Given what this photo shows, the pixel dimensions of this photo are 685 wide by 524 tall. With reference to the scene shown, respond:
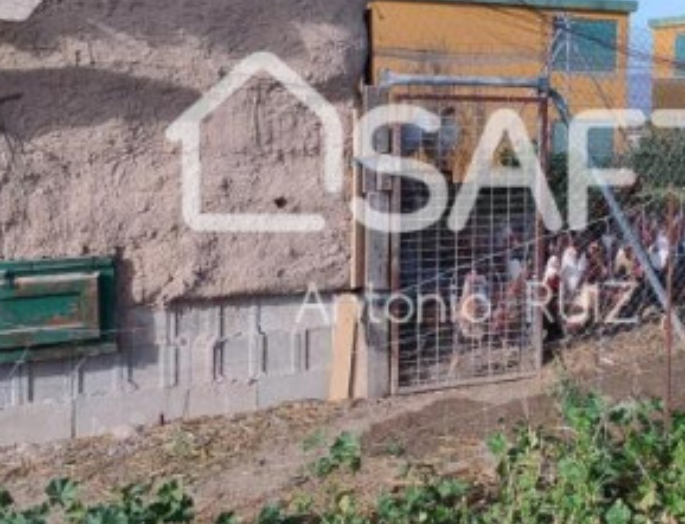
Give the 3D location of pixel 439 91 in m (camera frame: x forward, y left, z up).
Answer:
(5.55, -0.58, 1.01)

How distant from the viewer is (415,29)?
15.0m

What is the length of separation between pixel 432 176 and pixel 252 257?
118 centimetres

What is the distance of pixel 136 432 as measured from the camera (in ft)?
16.8

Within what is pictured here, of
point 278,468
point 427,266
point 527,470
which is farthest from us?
point 427,266

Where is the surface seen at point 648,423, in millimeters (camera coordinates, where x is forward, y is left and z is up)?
(3790, -1242, -657)

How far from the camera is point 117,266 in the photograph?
4998 millimetres

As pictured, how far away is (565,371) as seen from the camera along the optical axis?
5.77 metres

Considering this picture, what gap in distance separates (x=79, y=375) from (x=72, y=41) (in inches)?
65.5

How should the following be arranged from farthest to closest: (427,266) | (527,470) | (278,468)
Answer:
(427,266) > (278,468) > (527,470)

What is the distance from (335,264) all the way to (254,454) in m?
1.18

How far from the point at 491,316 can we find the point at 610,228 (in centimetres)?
151

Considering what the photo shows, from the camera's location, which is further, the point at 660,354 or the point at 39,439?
the point at 660,354

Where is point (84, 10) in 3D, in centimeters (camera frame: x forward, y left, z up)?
(471, 124, 122)

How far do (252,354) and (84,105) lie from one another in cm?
160

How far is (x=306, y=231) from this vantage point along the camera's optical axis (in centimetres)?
530

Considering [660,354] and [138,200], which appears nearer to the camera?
[138,200]

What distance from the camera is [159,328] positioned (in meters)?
5.15

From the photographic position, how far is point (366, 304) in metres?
5.45

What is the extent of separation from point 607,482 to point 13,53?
3294 millimetres

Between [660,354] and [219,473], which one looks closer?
[219,473]

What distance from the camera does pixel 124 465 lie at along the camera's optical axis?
4734 millimetres

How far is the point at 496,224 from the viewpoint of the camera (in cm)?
594
